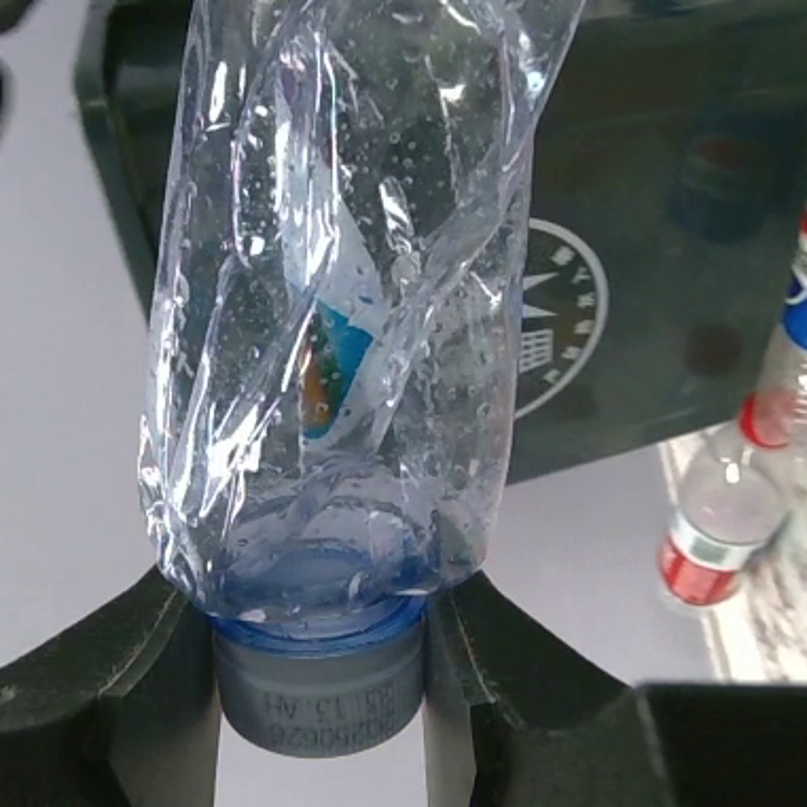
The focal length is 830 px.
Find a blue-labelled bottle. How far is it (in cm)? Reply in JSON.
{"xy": [373, 56], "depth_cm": 8.5}
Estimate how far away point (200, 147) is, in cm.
9.0
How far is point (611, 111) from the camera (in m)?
0.354
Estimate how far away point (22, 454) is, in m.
0.747
